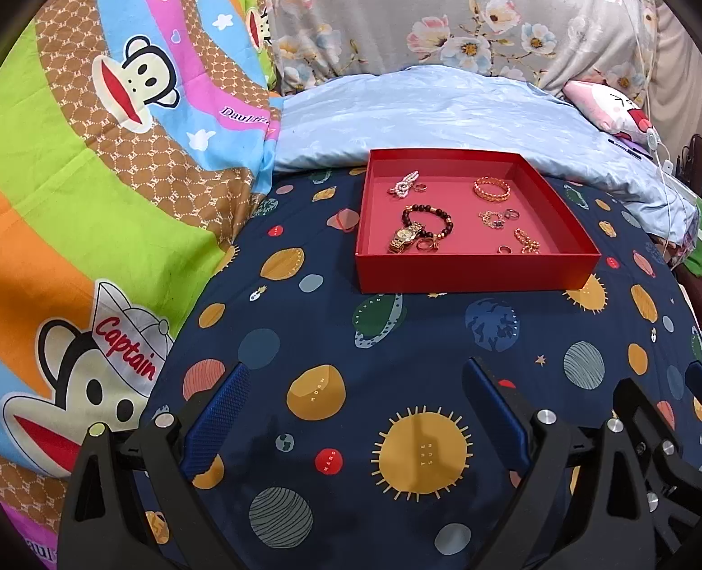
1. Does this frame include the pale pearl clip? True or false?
true
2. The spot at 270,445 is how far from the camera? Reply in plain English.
The camera sees the spot at 270,445 at a depth of 17.4 cm.
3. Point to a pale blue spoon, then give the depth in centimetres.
No pale blue spoon in view, so I can't say.
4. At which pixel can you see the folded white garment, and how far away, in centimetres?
I can't find the folded white garment in this picture.
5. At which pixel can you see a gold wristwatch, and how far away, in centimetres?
404,237, 28.6 cm
